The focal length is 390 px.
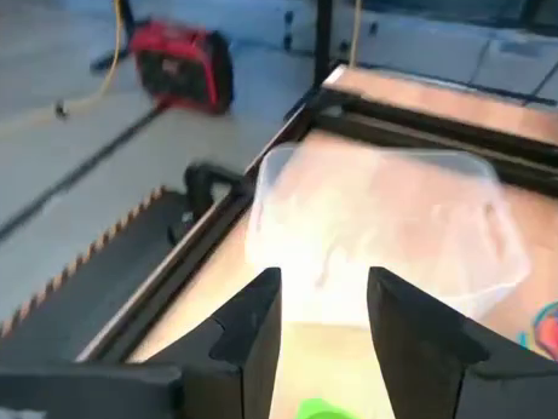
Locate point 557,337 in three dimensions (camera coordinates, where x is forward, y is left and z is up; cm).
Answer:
(24.9, -18.2, -8.4)

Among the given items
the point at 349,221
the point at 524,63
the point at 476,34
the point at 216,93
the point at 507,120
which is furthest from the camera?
the point at 476,34

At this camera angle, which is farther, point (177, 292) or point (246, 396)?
point (177, 292)

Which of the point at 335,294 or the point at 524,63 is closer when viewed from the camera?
the point at 335,294

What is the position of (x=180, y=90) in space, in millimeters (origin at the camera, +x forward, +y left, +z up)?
(2015, 500, 608)

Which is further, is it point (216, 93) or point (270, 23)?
point (270, 23)

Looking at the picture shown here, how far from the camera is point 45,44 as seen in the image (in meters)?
2.789

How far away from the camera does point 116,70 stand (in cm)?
247.3

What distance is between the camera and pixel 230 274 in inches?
14.08

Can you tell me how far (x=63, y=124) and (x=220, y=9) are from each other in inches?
64.82

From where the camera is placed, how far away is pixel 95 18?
10.112ft

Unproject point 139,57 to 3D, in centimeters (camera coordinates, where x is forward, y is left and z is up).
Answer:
(201.2, 70.9, 77.3)

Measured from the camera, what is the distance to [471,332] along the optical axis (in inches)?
2.65

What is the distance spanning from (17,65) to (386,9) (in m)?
2.468

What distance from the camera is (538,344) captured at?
26.5 centimetres

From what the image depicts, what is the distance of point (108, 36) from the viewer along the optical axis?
2.813 metres

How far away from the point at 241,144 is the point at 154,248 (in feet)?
5.054

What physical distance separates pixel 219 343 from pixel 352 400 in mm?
250

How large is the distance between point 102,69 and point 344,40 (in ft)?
5.023

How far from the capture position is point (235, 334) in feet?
0.221

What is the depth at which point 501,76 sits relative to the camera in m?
2.201

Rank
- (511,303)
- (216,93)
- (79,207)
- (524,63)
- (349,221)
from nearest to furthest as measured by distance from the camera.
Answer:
(511,303)
(349,221)
(79,207)
(216,93)
(524,63)

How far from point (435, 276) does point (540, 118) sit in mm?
304
